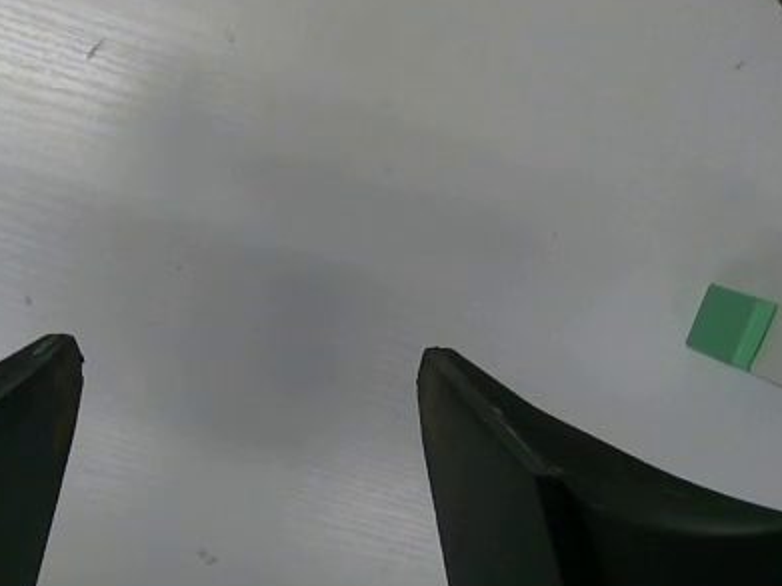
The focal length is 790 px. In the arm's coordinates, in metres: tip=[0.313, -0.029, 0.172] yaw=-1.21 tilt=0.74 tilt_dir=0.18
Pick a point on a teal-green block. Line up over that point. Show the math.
Teal-green block: at (731, 325)
Where the gripper would land: (193, 248)
Offset right in the picture: about 0.222 m
Offset up in the picture: about -0.032 m
Picture right, in the arm's axes = (cos(yaw), sin(yaw)) = (cos(-1.21), sin(-1.21)) = (0.353, -0.936)
Picture up, in the arm's axes = (-sin(yaw), cos(yaw)) = (0.936, 0.353)
Move = offset right * picture right + offset up * picture up = 0.222 * (0.353, -0.936) + (-0.032) * (0.936, 0.353) = (0.048, -0.219) m
New position = tip + move = (0.313, -0.029) + (0.048, -0.219) = (0.361, -0.248) m
Distance to move = sqrt(0.048^2 + (-0.219)^2) = 0.224 m
Lined up before moving (within 0.02 m)? 0.224 >= 0.02, so no
